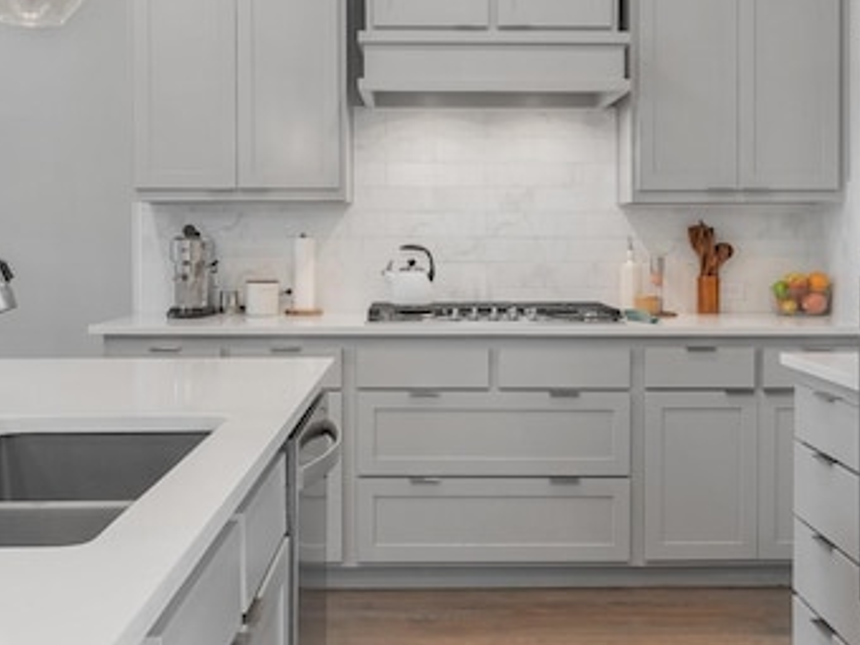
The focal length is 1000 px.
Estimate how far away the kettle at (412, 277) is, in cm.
392.6
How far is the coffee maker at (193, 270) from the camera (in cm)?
387.5
